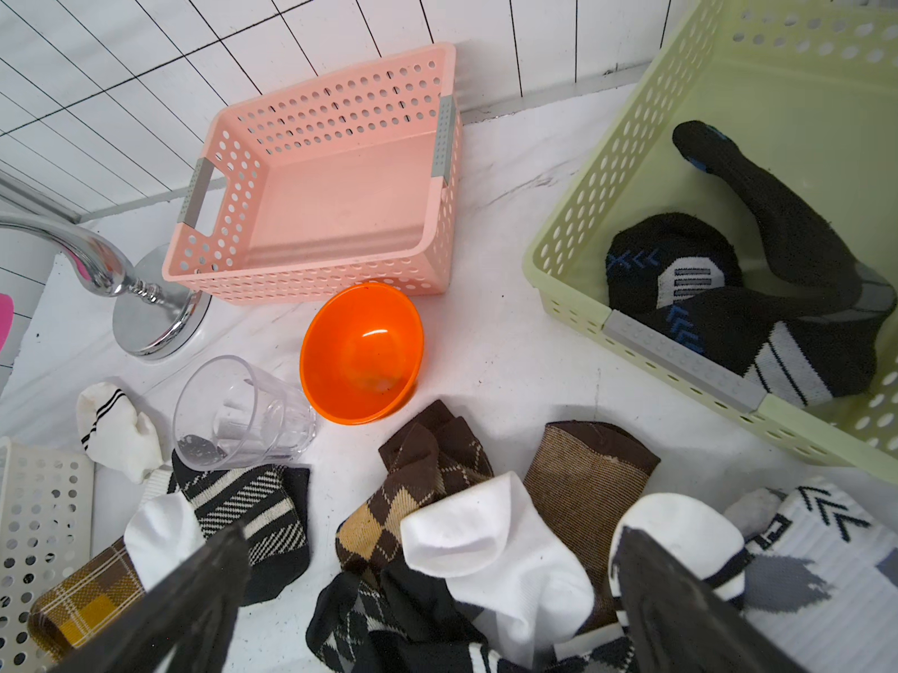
For the fingertips to be even with the orange bowl at (361, 356), the arm must advance 24 cm.
I need to move sideways to line up with the white sock at (481, 540), and the move is 3 cm to the right.
Judging by the wrist camera, the tool tip reaches alignment with the green basket at (844, 94) by moving up.
The green basket at (844, 94) lies ahead of the gripper tips, along the gripper axis, by 28 cm.
Aligning the TCP with the green basket at (844, 94) requires a shift to the right.
Seen from the camera, the white sock at (481, 540) lies at a depth of 24 cm.
The sideways correction needed to align the end effector with the orange bowl at (361, 356) is 7 cm to the left.
